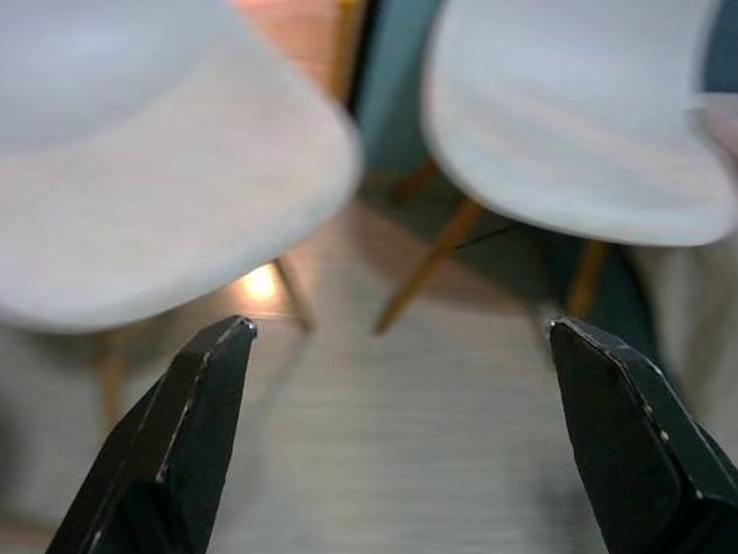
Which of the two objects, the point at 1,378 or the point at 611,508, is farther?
the point at 1,378

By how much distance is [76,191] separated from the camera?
0.479 metres

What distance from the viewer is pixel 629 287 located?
0.848 m

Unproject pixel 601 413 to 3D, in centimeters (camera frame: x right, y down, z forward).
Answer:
(4.0, 2.4, 8.8)

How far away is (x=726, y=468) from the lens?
0.069 meters

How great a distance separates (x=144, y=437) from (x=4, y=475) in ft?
2.920

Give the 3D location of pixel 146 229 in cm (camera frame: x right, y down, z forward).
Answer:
(-20.5, -4.4, 46.9)

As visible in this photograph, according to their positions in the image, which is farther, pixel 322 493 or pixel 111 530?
pixel 322 493

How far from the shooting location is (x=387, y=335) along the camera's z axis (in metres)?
0.931

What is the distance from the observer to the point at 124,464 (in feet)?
0.226

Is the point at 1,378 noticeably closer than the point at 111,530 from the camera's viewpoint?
No

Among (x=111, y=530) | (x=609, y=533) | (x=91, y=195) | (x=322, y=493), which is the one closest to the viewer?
(x=111, y=530)

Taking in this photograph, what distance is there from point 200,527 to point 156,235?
42.9 cm

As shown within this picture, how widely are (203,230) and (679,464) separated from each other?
46.5cm

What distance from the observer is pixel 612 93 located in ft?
2.623

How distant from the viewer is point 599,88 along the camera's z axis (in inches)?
31.56

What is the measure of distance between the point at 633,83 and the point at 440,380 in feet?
1.896

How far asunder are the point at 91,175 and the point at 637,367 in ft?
1.754

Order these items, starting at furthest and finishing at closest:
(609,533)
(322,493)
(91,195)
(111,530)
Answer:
1. (322,493)
2. (91,195)
3. (609,533)
4. (111,530)

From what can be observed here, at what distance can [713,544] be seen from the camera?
0.067 m

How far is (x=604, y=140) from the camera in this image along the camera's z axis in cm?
73.7

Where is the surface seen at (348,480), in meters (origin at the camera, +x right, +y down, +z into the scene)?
(-0.032, 0.309, 0.780)

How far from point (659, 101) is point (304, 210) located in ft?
2.031
